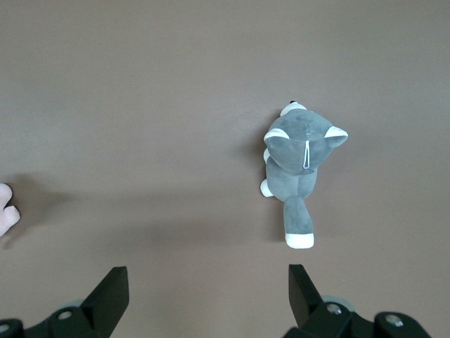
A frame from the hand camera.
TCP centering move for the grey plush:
right by 13.5 cm; up by 7.7 cm
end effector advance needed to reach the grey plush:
29.3 cm
